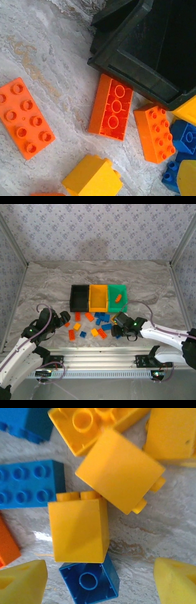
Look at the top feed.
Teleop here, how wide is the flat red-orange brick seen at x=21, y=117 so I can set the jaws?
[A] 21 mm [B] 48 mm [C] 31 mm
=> [C] 31 mm
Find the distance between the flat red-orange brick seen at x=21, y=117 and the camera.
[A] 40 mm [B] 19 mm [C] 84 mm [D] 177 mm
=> [D] 177 mm
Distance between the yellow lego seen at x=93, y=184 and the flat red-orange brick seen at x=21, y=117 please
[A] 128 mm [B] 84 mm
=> [B] 84 mm
